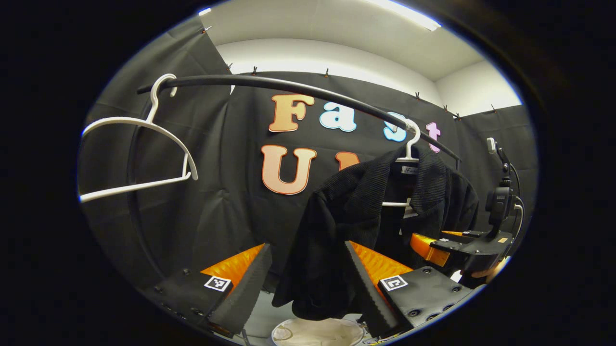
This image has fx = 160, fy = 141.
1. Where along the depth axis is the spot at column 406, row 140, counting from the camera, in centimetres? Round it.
Around 83 centimetres.
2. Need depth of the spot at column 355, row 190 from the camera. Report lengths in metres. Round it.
0.26 metres.
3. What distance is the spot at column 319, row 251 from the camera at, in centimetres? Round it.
The camera is 27 centimetres from the spot at column 319, row 251.
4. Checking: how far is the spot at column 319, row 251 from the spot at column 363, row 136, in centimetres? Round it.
Around 84 centimetres.
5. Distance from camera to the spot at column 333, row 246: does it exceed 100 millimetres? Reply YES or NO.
YES
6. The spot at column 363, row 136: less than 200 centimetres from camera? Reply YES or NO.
YES
